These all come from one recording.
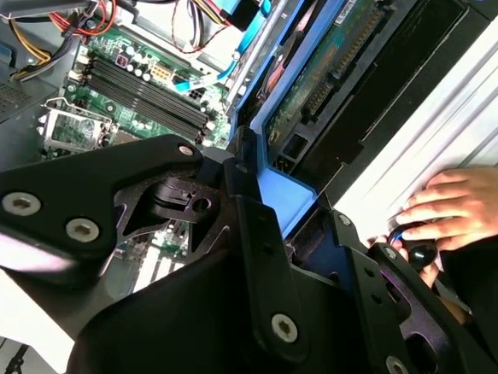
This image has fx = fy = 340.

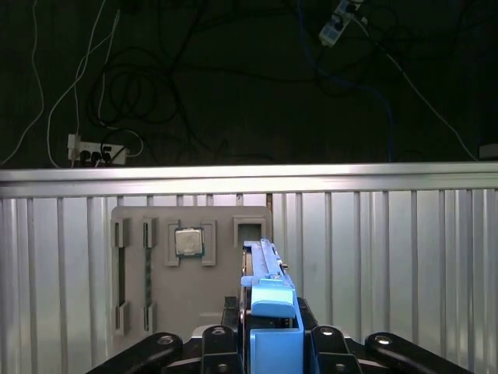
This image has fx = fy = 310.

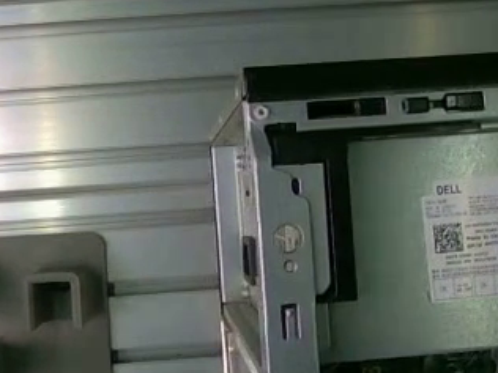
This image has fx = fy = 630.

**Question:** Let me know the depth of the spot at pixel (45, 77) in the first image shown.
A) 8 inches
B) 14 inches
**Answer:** B)

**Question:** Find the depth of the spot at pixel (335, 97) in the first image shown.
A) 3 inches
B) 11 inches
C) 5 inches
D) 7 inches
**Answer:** C)

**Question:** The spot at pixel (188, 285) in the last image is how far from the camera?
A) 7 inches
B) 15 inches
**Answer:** B)

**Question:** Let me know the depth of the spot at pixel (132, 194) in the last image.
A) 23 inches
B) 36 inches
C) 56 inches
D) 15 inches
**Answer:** D)

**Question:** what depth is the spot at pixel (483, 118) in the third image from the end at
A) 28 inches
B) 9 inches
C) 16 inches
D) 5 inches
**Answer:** C)

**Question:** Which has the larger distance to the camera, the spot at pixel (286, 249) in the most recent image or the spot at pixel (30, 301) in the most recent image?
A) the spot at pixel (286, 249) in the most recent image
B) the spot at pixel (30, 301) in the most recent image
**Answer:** B)

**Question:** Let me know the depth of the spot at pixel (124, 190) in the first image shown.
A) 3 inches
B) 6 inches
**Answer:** A)

